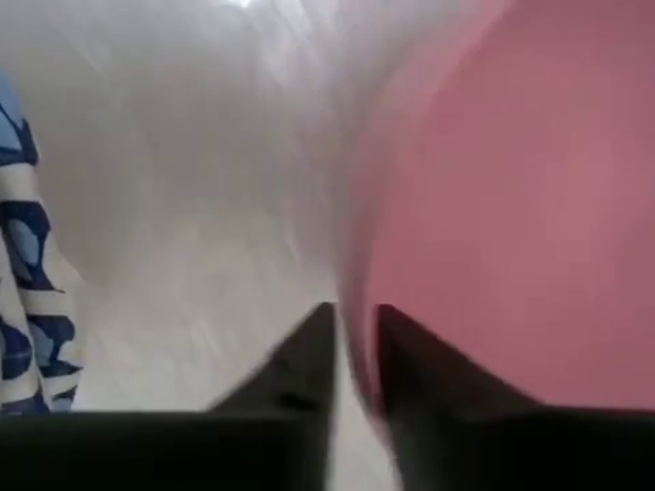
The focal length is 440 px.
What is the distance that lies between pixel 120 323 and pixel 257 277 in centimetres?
5.2

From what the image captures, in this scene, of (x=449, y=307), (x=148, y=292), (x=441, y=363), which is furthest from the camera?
(x=148, y=292)

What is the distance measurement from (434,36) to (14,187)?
0.136 metres

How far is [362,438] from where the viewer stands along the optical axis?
20.0cm

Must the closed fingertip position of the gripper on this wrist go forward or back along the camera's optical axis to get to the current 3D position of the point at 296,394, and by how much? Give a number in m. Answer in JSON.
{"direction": "back", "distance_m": 0.047}

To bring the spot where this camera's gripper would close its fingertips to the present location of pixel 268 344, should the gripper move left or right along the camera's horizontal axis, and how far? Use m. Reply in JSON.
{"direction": "left", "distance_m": 0.030}

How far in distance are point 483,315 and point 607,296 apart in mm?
51

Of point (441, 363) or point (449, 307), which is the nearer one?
point (441, 363)

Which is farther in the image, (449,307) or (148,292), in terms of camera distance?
(148,292)

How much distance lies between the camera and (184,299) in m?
0.162

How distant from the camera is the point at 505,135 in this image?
0.439 ft

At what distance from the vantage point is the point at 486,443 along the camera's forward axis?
0.051 m

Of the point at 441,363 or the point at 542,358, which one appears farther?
the point at 542,358

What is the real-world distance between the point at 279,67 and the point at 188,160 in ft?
0.141

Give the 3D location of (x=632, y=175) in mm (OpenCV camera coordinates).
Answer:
(97, -22, 144)

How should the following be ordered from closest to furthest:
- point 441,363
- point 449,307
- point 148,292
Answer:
point 441,363, point 449,307, point 148,292

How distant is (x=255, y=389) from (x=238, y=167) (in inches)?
4.04

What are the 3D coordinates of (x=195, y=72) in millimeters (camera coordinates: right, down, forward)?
(-42, -55, 140)

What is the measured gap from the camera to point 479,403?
0.061 metres

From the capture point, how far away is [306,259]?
170 millimetres

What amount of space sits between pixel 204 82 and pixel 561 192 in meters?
0.119

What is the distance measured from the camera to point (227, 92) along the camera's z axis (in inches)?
5.67

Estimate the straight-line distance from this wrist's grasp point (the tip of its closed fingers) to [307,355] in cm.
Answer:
3.5

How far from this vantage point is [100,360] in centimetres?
15.9

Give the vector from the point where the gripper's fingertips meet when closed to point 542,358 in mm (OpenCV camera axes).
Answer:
(61, 16, 31)

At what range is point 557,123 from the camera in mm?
136

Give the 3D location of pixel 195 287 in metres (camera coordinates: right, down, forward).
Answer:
(-0.049, 0.015, 0.161)
